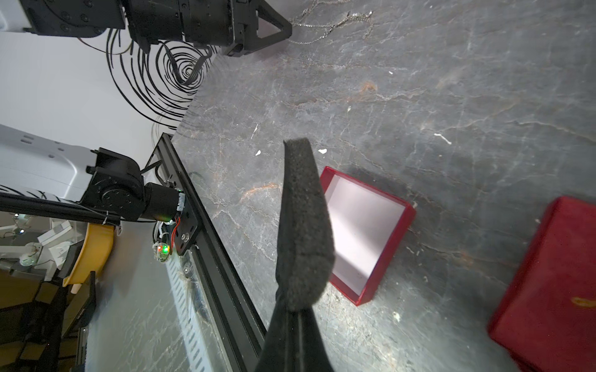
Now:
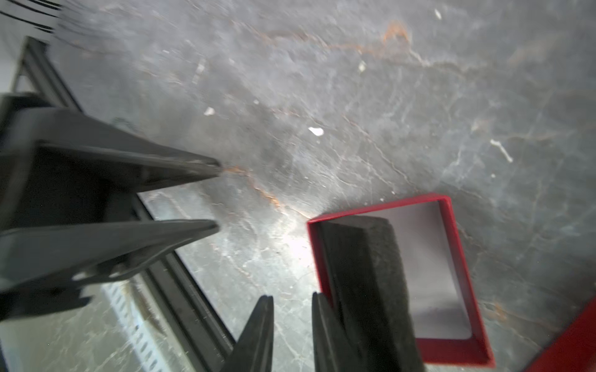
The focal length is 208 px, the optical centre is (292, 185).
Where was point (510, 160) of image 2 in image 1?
[450, 143]
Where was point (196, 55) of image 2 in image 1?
[254, 123]
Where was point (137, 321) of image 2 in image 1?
[191, 314]
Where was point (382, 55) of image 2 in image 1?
[360, 100]
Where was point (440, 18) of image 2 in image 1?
[392, 74]
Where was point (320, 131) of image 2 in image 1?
[325, 150]
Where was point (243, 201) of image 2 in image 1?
[275, 206]
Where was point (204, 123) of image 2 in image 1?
[254, 160]
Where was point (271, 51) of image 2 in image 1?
[296, 112]
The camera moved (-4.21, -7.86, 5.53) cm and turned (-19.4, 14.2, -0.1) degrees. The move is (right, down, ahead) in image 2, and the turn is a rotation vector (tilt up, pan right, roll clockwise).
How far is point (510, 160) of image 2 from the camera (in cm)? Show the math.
Same point in image 1: (450, 143)
Lens distortion: small
Without the rotation = (450, 143) rotated by (19.4, -14.2, 0.1) degrees = (394, 74)
Shift in x = 394 - 510 = -116 px
Pixels from centre = 394 - 292 = 102 px
Depth = (focal length * move right - pixels from centre * move ahead) / shift = (208 * (-4.21) - 102 * 5.53) / (-116) = (-875.68 - 564.06) / (-116) = -1439.74 / (-116) = 12.4 cm
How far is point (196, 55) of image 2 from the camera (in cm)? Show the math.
Same point in image 1: (254, 123)
Lens distortion: small, but non-square pixels can throw off triangulation
Depth by eye ≈ 22.0 cm
